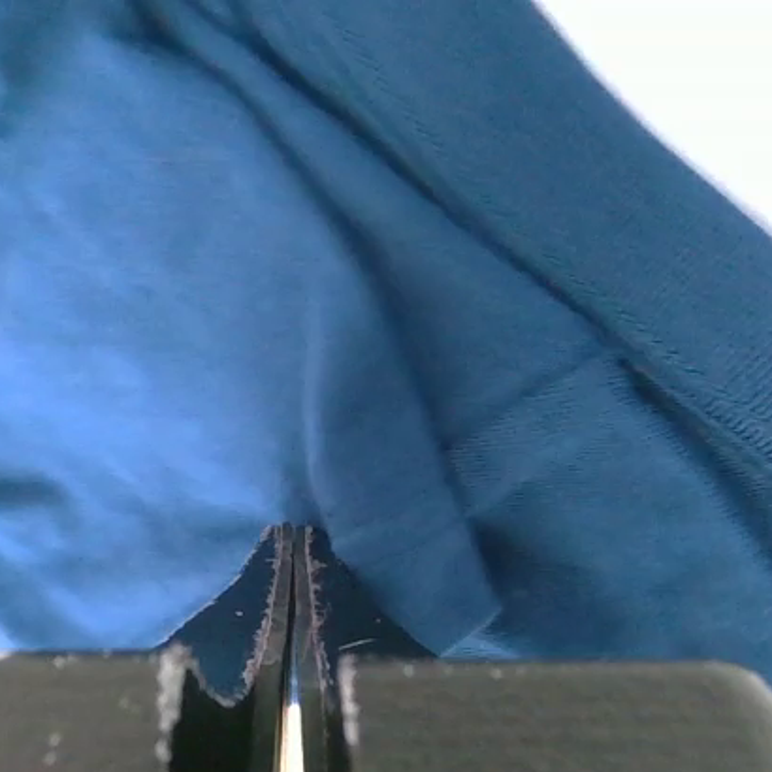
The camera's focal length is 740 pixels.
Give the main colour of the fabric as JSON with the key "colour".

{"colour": "blue"}

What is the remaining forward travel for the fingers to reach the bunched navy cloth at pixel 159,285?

2.8 cm.

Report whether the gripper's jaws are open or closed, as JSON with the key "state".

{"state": "closed"}

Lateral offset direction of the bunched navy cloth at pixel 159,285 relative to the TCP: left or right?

Left.

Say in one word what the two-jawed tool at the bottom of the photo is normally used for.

Gripping

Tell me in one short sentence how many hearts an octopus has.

An octopus has three hearts.

